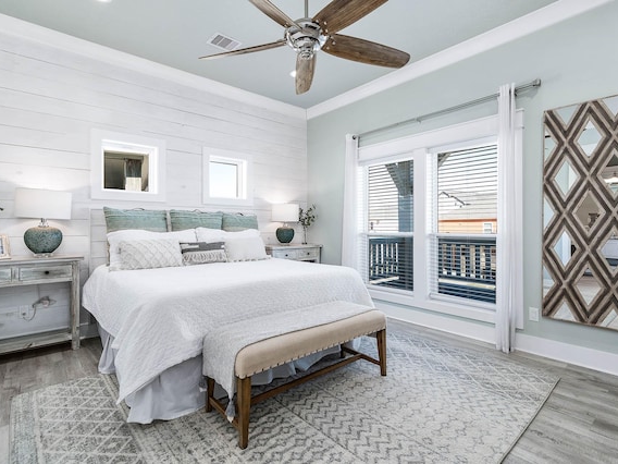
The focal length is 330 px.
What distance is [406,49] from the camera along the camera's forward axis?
350 cm

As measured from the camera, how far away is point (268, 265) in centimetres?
327

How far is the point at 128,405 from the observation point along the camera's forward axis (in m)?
2.00

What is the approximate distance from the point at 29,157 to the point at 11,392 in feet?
6.82

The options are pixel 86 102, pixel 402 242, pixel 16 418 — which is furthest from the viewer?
pixel 402 242

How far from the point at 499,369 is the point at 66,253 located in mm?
4028

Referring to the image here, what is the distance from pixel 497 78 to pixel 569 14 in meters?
0.64

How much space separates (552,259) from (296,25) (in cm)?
275

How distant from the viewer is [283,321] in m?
2.13

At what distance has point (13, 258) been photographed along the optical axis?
2.88 meters

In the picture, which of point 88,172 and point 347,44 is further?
point 88,172

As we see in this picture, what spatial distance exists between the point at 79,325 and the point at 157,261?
121cm

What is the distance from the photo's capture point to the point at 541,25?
9.66 feet

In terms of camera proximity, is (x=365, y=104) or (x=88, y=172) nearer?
(x=88, y=172)

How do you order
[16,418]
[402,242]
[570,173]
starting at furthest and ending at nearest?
[402,242] > [570,173] > [16,418]

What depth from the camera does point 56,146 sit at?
3.21 m

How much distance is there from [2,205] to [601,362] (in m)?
5.18

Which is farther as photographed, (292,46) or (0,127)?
(0,127)

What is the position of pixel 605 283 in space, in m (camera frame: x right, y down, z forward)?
(2.28, 0.40, 2.63)

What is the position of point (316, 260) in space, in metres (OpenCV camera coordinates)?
(0.10, 0.43, 5.00)

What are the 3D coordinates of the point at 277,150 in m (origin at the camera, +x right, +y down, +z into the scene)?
(-0.47, -1.21, 4.99)

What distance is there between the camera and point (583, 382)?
7.98 feet

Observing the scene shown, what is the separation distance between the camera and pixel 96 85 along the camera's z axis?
3426 millimetres
